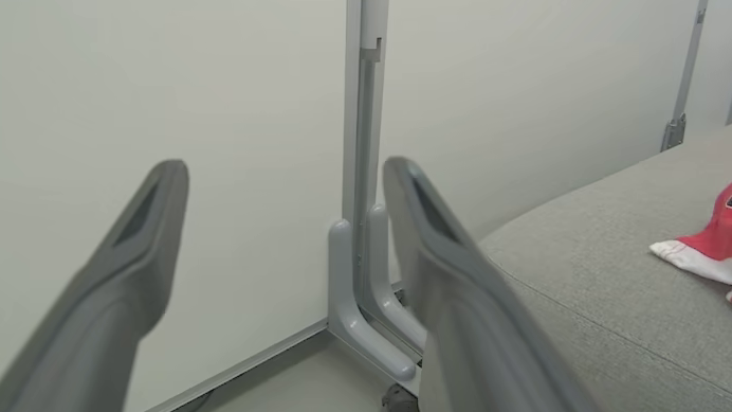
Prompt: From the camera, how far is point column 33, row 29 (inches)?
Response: Estimated at 15.9 inches.

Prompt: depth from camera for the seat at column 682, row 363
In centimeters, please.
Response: Close to 40.2 centimeters.

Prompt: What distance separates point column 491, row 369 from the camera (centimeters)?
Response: Its depth is about 6.5 centimeters.

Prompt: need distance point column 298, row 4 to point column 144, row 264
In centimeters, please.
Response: Approximately 56.5 centimeters.

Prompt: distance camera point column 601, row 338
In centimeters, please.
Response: It's about 43.9 centimeters away.

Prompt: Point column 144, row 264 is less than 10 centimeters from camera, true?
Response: Yes

